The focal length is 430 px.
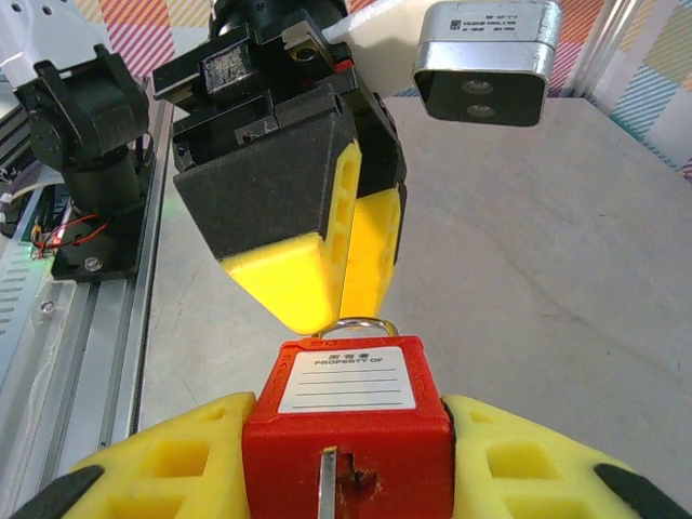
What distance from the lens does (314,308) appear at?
0.439 ft

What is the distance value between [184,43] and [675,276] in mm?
706

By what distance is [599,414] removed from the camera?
1.093 ft

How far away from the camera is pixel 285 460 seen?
0.246 ft

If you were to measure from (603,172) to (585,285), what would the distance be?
0.818ft

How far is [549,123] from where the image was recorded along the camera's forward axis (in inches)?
26.81

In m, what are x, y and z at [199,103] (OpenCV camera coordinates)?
(-0.049, -0.055, 0.147)

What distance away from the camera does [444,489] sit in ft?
0.25

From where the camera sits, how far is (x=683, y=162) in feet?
2.09

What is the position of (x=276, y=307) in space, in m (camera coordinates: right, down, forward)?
(-0.021, 0.015, 0.135)

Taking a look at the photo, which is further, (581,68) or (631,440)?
(581,68)

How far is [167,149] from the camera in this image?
0.53 metres

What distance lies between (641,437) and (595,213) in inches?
11.36

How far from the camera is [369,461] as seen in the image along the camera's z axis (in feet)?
0.24

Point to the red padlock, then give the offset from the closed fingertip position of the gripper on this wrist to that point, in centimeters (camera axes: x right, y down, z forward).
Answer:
(348, 427), offset (0.0, -0.6, -1.8)

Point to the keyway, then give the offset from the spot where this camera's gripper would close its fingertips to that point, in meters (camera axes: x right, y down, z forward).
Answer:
[348, 490], offset (0.000, 0.006, -0.017)

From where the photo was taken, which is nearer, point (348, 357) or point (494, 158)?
point (348, 357)

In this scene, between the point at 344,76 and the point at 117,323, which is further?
the point at 117,323

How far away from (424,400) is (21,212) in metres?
0.49
